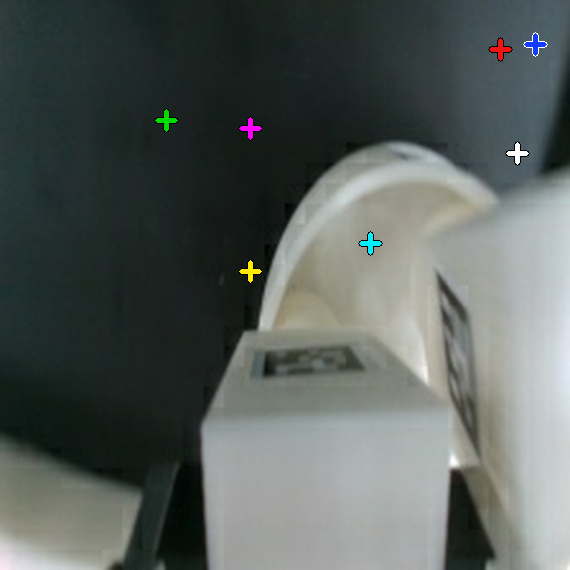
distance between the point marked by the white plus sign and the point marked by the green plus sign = 12.6 centimetres
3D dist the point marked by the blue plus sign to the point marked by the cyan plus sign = 6.6 centimetres
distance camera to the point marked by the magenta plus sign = 14.7 centimetres
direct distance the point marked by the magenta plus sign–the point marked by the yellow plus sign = 3.0 centimetres
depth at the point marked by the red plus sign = 13.8 centimetres
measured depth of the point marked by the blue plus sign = 13.7 centimetres
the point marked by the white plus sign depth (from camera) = 14.2 centimetres
